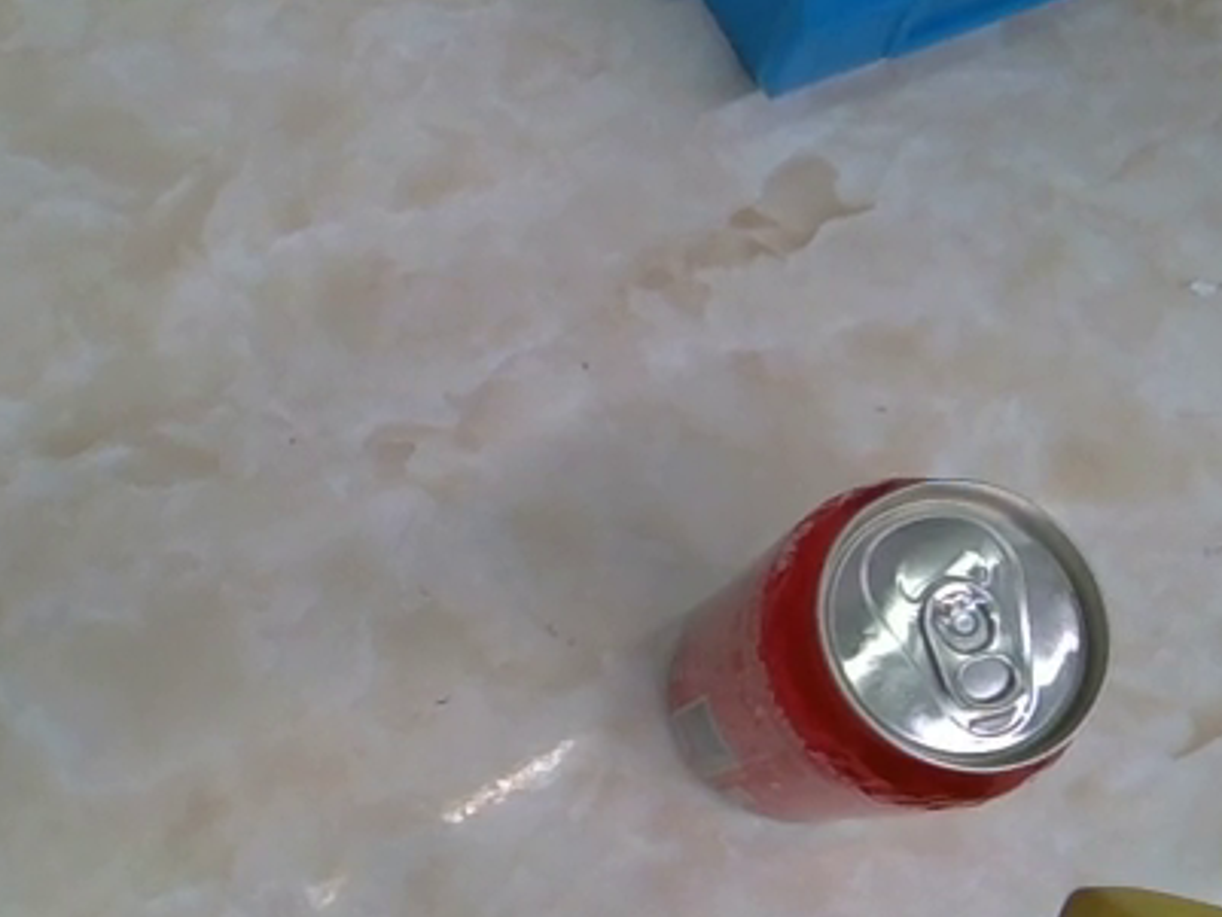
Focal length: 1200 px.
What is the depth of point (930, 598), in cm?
21.9
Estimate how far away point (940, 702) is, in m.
0.214
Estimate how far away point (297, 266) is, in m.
0.361
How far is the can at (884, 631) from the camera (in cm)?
22.3
